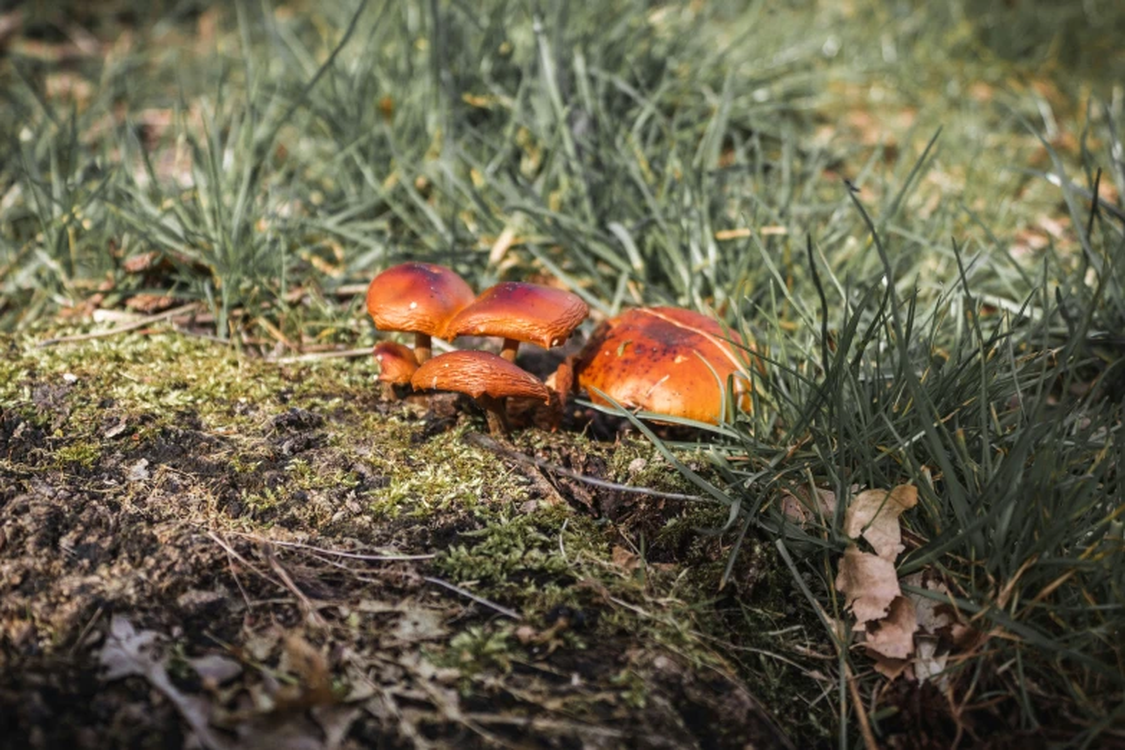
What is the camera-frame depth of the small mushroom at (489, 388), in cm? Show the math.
Edge pixels: (410, 382), (552, 396)
True size across the view: about 4.5 cm
Apparent size = sqrt((552 - 410)^2 + (396 - 382)^2) = 143 px
Focal length: about 2300 px
Distance from the camera = focal length * true size / apparent size = 2300 * 4.5 / 143 = 72.4 cm
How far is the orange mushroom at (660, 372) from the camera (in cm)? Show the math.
Edge pixels: (573, 358), (749, 388)
True size across the view: about 5.9 cm
Apparent size = sqrt((749 - 573)^2 + (388 - 358)^2) = 179 px
Distance from the camera = focal length * true size / apparent size = 2300 * 5.9 / 179 = 75.8 cm
